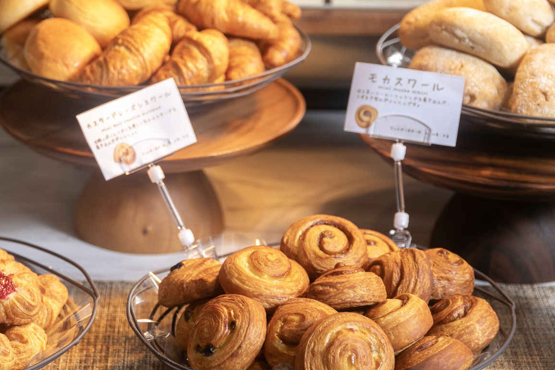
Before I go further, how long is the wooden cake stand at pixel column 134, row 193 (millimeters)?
321 mm

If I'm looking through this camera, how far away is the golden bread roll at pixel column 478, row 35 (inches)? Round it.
39 in

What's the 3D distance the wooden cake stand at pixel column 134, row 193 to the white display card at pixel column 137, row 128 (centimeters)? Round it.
21 cm

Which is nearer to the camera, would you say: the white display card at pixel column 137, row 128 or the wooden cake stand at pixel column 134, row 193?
The white display card

